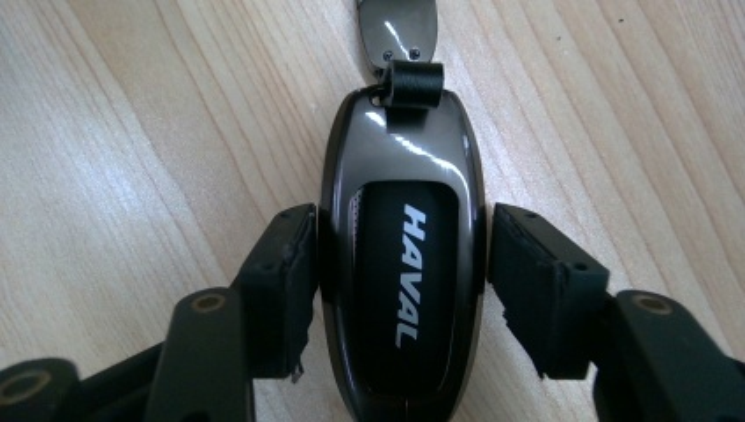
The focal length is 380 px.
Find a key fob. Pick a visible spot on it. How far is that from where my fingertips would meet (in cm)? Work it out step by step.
Where the fingertips would meet: pixel (402, 233), depth: about 11.2 cm
Key fob: pixel (401, 215), depth: about 8.4 cm
Forward = object depth - fingertip depth = 8.4 - 11.2 = -2.8 cm
Right of the fingertips: about -0.2 cm
Down from the fingertips: about -0.5 cm
Total distance = sqrt(forward^2 + right^2 + down^2) = sqrt((-2.8)^2 + (-0.2)^2 + (-0.5)^2) = 2.9 cm
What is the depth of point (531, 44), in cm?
10.8
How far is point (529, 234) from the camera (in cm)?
7.7
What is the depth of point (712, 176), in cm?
11.0
